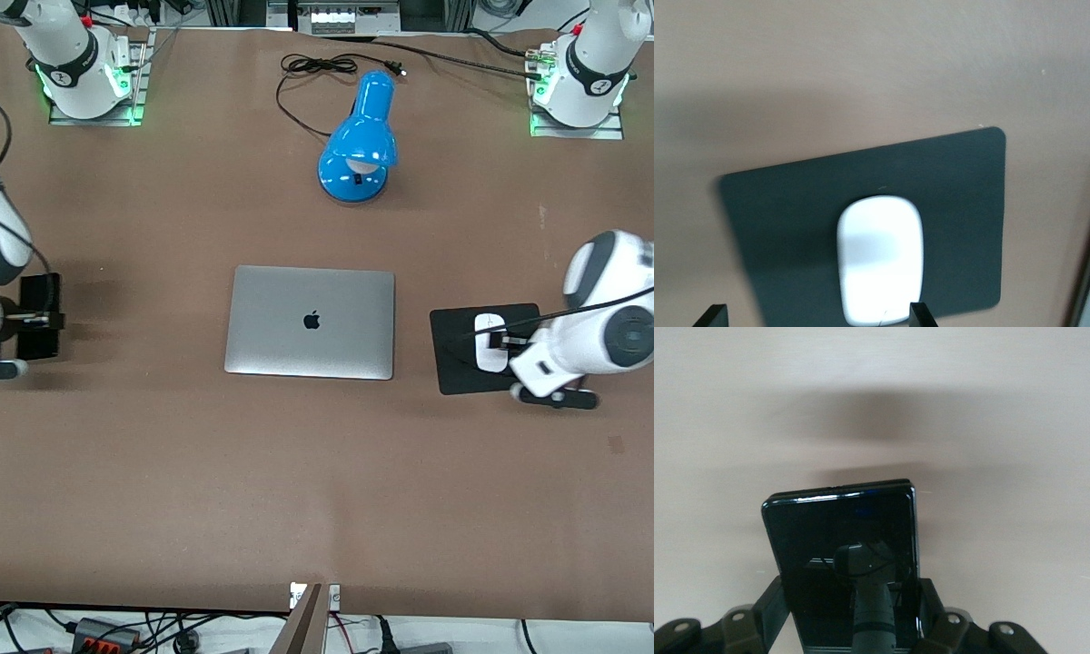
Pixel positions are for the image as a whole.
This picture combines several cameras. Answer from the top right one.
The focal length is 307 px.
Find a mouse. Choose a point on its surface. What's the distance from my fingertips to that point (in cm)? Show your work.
Where the fingertips would meet: at (820, 308), depth ≈ 16.4 cm
Mouse: at (881, 261), depth ≈ 22.2 cm
Ahead = object depth - fingertip depth = 22.2 - 16.4 = 5.8 cm
Right of the fingertips ≈ 4.0 cm
Down from the fingertips ≈ -1.2 cm
Distance = sqrt(ahead^2 + right^2 + down^2) = sqrt(5.8^2 + 4.0^2 + (-1.2)^2) = 7.1 cm
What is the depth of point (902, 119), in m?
0.205
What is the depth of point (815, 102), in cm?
19.8
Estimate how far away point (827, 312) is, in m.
0.259
